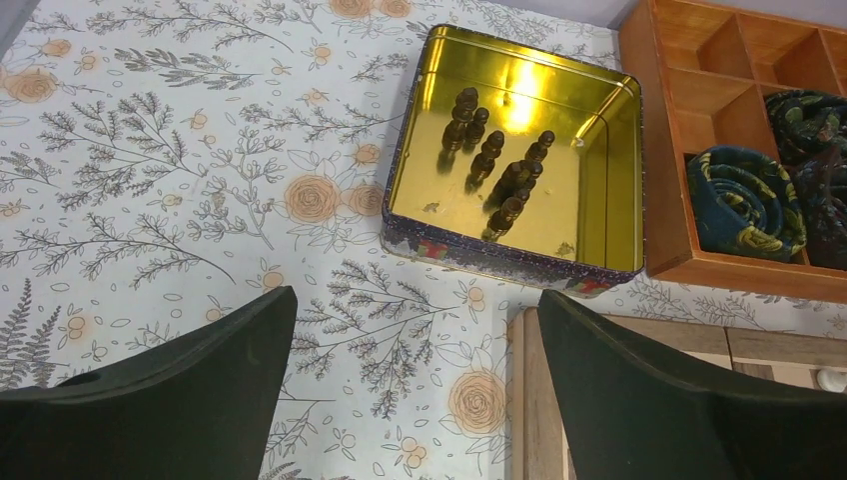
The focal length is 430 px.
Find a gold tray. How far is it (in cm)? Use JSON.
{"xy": [545, 92], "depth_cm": 36.2}
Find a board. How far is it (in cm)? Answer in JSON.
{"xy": [780, 357], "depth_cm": 29.1}
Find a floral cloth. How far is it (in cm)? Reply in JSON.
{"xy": [745, 204], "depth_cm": 31.7}
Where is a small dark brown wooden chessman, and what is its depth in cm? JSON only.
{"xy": [536, 152], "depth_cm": 34.5}
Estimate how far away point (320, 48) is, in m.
0.36
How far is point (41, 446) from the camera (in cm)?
5.2
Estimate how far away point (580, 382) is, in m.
0.11
